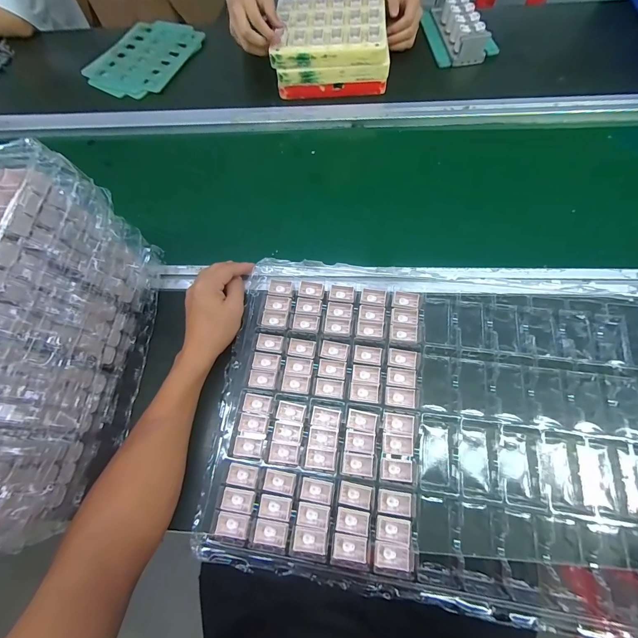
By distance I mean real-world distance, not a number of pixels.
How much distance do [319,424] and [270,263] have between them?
8.64 inches

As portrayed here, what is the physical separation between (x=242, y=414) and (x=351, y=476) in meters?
0.14

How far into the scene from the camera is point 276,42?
55.0 cm

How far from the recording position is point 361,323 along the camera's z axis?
419 millimetres

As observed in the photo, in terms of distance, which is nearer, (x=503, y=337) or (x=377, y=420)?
(x=377, y=420)

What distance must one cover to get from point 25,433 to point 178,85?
0.71 metres

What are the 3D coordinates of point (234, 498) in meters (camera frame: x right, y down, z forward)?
(-0.094, 0.201, 0.355)

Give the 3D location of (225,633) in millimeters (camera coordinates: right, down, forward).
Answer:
(-117, 398, 400)

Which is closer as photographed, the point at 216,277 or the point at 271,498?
the point at 271,498

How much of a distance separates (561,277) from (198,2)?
87.99 inches

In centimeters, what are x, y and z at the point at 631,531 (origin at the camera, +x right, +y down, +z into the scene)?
(31.4, 21.4, 31.9)

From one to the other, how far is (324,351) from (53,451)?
299 millimetres

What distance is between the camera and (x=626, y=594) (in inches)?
12.02

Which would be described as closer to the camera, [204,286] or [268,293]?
[204,286]

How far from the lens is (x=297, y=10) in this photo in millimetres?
584

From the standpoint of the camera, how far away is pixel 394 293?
42.2cm

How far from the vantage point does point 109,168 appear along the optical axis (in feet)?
1.95

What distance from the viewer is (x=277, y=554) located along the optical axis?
31.4cm

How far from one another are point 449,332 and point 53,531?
19.51 inches

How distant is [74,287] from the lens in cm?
33.2

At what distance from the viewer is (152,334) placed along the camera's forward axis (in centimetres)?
44.3
